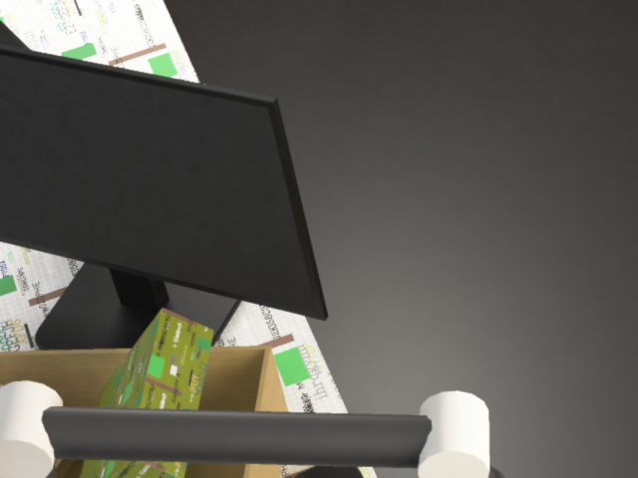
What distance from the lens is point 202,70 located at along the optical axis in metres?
3.73

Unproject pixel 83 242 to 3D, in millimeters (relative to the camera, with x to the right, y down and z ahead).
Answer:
(-276, 4, 2319)

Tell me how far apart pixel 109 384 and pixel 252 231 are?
0.23 m

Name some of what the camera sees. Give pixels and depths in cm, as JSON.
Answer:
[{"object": "monitor", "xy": [150, 198], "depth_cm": 219.9}]

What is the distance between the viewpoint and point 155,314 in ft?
7.80

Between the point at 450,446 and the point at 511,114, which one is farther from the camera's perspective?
the point at 511,114

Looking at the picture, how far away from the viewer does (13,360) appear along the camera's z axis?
222.4 cm

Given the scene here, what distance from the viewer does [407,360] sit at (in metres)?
3.14

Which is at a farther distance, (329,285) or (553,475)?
(329,285)

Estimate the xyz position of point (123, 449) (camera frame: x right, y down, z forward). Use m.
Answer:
(-0.168, 0.181, 1.701)

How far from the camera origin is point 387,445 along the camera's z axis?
5.533 ft

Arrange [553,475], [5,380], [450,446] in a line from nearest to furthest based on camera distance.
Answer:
[450,446]
[5,380]
[553,475]

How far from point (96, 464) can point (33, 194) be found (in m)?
0.40

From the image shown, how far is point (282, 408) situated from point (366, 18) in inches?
65.70

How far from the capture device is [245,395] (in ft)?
7.30

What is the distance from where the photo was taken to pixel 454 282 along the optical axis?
127.83 inches

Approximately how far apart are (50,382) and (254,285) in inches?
10.15

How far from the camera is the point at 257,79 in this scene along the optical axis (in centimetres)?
368.8
